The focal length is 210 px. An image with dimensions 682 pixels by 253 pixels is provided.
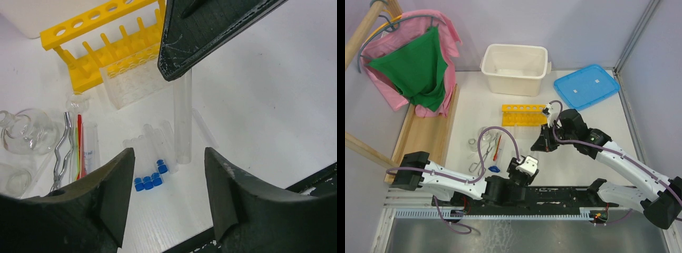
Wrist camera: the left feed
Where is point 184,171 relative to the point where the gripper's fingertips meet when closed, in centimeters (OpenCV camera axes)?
(2.2, 4.7, 15.1)

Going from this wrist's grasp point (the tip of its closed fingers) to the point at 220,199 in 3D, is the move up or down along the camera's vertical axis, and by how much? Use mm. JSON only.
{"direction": "down", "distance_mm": 17}

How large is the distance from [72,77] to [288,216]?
1.411 ft

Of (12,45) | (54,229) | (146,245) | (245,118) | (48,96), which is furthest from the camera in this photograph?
(12,45)

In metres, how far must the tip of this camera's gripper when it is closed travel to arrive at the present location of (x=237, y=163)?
0.176

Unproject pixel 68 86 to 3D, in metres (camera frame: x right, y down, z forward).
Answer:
(-0.206, -0.078, 0.407)

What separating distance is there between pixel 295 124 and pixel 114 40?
1.256 ft

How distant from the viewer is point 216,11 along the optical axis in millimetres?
97

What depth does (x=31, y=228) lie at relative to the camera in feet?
0.147

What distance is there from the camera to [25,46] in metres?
0.483

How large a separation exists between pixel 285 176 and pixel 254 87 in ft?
0.485

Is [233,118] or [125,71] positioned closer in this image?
[233,118]

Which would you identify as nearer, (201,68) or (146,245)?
(146,245)

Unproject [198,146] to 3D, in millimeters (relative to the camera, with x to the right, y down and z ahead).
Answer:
(41, 31, 312)

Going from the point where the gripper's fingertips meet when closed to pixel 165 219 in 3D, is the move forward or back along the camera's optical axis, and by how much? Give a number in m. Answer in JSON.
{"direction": "forward", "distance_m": 0.128}

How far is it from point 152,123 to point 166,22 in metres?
0.235

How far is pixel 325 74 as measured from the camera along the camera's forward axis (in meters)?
0.328

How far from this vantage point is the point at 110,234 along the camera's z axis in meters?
0.088

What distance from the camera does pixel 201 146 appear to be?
31.2cm

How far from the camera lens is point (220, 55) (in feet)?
1.239

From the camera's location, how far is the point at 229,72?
0.359 meters

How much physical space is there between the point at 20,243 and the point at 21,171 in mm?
373

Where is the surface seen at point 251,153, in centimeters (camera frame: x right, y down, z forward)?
(11.5, 4.0, 29.6)

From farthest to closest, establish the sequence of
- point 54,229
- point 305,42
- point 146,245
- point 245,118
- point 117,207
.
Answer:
point 305,42, point 245,118, point 146,245, point 117,207, point 54,229

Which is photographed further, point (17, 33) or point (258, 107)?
point (17, 33)

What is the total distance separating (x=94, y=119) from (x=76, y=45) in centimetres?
20.8

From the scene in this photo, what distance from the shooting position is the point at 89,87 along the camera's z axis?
0.395 metres
